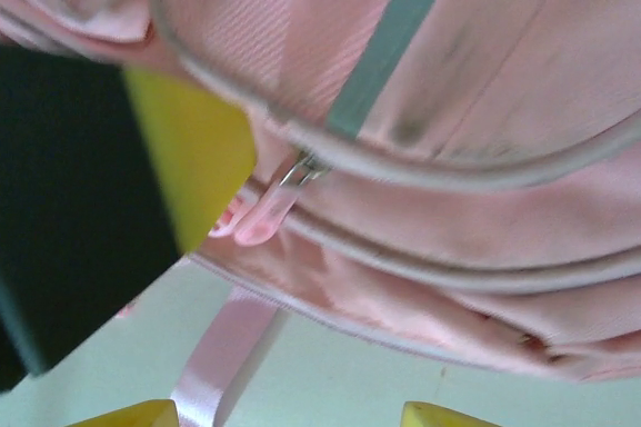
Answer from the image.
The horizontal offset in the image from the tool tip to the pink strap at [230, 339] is 1 in to the left.
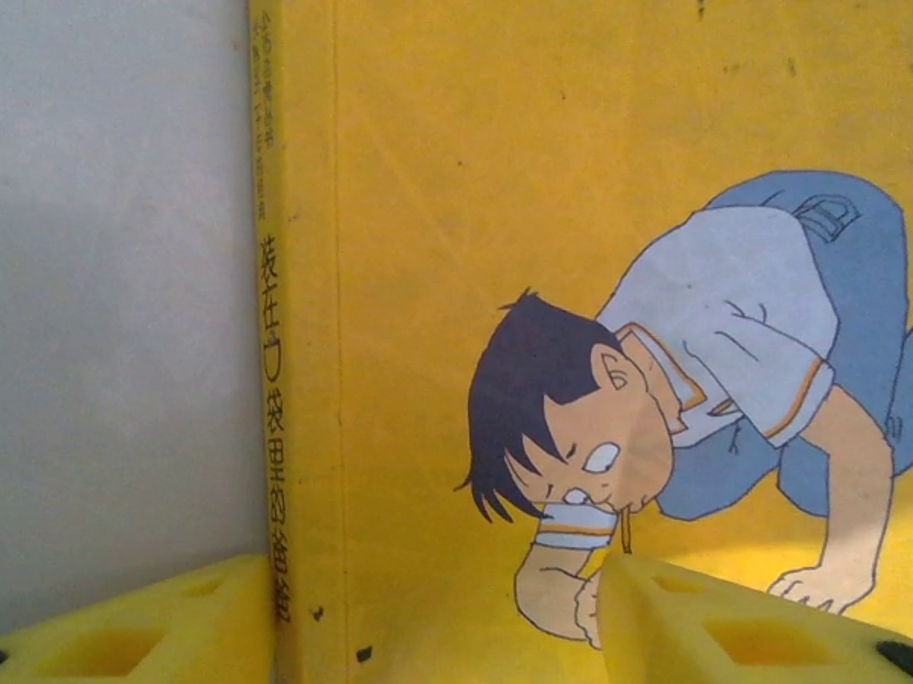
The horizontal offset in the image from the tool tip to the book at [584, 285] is 1 in to the right.
